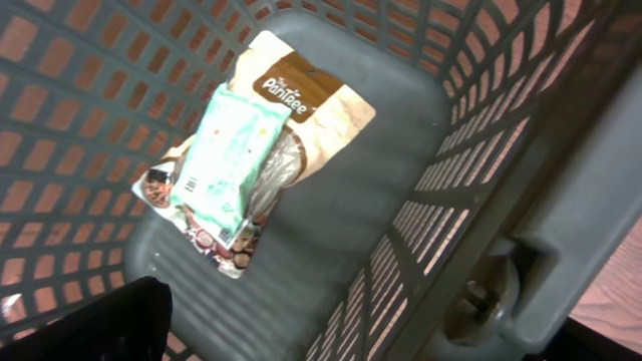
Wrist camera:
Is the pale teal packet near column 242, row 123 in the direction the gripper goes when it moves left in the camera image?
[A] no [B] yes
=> B
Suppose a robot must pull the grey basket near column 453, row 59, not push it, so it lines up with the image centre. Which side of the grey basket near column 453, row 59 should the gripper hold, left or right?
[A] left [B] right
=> A
